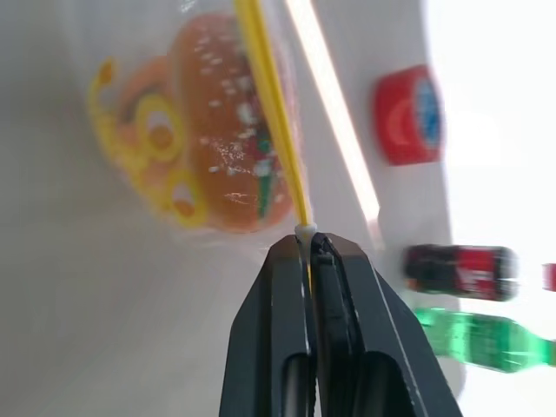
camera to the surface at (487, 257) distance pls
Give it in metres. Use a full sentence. From the viewpoint of this photo, the surface at (487, 257) is 0.390m away.
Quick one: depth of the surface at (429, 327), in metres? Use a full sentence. From where the picture was taken, the surface at (429, 327) is about 0.444m away.
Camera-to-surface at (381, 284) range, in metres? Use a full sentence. From the viewpoint of this photo, the surface at (381, 284) is 0.069m away.
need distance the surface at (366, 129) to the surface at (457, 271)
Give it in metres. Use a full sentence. The segment joining the surface at (366, 129) and the surface at (457, 271) has a length of 0.201m.
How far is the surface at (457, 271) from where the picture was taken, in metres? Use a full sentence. The camera is separated from the surface at (457, 271) by 0.403m.
